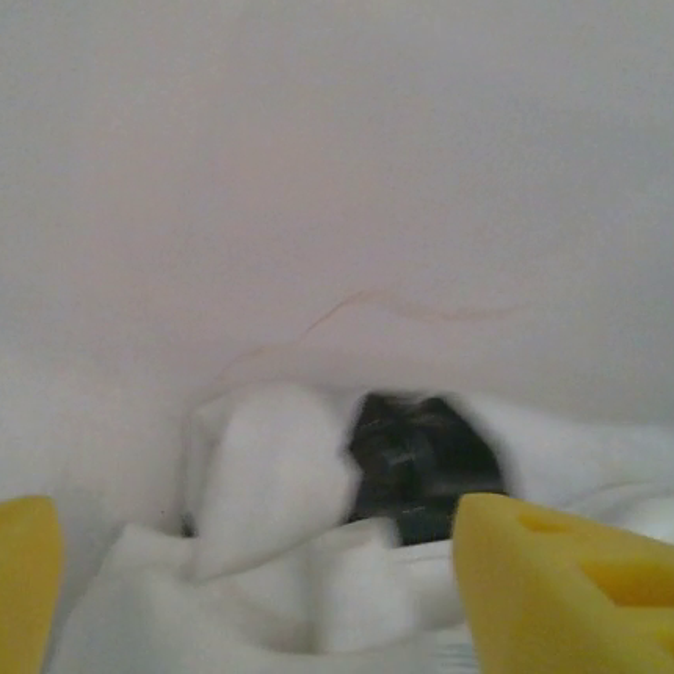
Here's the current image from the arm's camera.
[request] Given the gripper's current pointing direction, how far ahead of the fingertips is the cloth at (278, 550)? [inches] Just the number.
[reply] 2
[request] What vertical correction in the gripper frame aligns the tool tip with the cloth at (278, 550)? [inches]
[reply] 3 down
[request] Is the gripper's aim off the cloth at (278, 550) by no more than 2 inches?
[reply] No
